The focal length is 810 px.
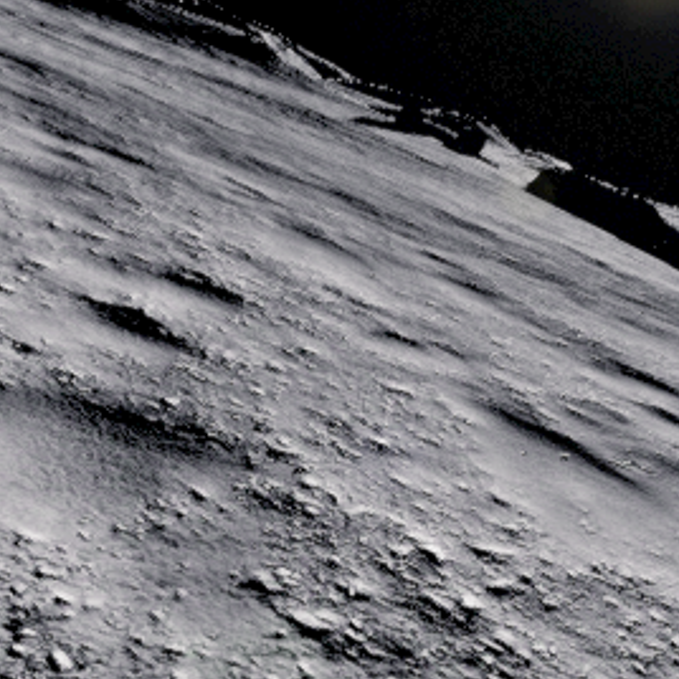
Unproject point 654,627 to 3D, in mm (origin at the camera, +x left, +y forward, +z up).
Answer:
(-1221, 3001, -1105)

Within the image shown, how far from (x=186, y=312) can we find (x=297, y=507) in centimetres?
197

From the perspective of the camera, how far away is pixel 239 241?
689 centimetres

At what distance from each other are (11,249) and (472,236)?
353 inches

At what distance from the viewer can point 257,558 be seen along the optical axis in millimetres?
2668

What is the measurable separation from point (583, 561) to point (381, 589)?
1100 mm

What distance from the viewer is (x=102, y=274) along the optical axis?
4877 millimetres

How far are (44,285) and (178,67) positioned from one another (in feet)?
82.4

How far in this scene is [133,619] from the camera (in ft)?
7.38

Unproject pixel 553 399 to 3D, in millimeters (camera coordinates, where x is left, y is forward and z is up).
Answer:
(-1532, 5565, -420)

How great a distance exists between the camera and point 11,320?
3850 mm

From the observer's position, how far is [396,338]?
5.70 metres

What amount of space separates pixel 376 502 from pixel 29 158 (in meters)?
5.14

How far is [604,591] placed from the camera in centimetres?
315

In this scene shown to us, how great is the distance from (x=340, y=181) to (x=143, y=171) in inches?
229

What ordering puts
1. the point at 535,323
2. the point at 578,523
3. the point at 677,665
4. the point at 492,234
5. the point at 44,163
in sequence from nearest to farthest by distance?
the point at 677,665
the point at 578,523
the point at 44,163
the point at 535,323
the point at 492,234

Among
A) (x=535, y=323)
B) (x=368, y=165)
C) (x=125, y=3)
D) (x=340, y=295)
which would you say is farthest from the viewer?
(x=125, y=3)

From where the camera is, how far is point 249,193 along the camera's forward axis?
940cm

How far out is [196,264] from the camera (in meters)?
5.76

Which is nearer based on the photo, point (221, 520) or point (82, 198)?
point (221, 520)

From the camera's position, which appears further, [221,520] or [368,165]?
[368,165]

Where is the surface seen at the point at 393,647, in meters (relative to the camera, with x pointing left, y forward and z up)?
(-0.18, 2.44, -0.91)

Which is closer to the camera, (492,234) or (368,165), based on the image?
(492,234)
